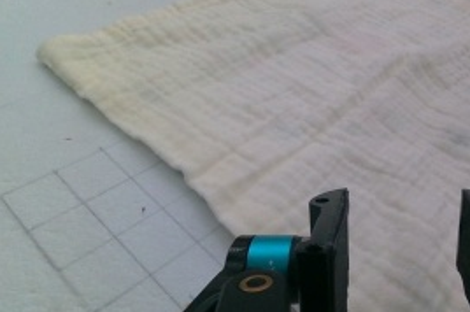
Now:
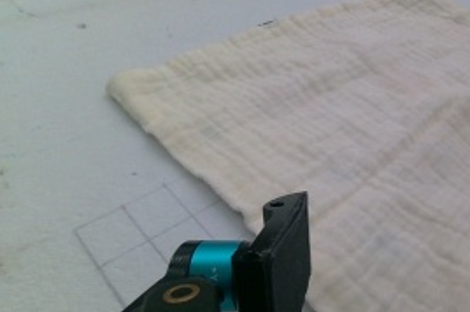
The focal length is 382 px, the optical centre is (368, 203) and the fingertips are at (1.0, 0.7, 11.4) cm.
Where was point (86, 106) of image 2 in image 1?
[15, 73]
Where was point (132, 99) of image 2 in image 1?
[64, 65]
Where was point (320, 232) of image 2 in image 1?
[263, 186]
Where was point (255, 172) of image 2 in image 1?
[197, 132]
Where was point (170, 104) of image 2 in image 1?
[108, 69]
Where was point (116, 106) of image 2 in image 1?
[47, 72]
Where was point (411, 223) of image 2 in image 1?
[358, 175]
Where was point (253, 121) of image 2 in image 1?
[197, 84]
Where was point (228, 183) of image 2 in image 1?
[168, 143]
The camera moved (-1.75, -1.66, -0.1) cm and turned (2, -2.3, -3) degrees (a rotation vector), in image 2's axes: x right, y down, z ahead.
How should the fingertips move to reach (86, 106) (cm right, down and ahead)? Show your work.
Match in image 1: (15, 73)
Lens distortion: small
Without the rotation = (15, 73) rotated by (-2, 2.3, 3) degrees = (53, 75)
Shift in x = 53 - 86 = -33 px
Pixels from centre = 53 - 368 = -315 px
Depth = (focal length · move right - pixels from centre · move ahead) / shift = (382 · (-1.75) - (-315) · (-0.1)) / (-33) = (-668.5 - 31.5) / (-33) = -700 / (-33) = 21.2 cm
Right of the camera ≈ -15.8 cm
Down from the camera ≈ -5.5 cm
From the fingertips = (right, down, depth) - fingertips = (-15.8, -5.5, 21.2) - (1.0, 0.7, 11.4) = (-16.8, -6.2, 9.8) cm
Between the fingers? no
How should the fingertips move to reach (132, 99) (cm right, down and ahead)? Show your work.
Match in image 1: (64, 65)
Lens distortion: small
Without the rotation = (64, 65) rotated by (-2, 2.3, 3) degrees = (99, 69)
Shift in x = 99 - 132 = -33 px
Pixels from centre = 99 - 368 = -269 px
Depth = (focal length · move right - pixels from centre · move ahead) / shift = (382 · (-1.75) - (-269) · (-0.1)) / (-33) = (-668.5 - 26.9) / (-33) = -695.4 / (-33) = 21.1 cm
Right of the camera ≈ -13.2 cm
Down from the camera ≈ -5.8 cm
From the fingertips = (right, down, depth) - fingertips = (-13.2, -5.8, 21.1) - (1.0, 0.7, 11.4) = (-14.2, -6.5, 9.7) cm
Between the fingers? no
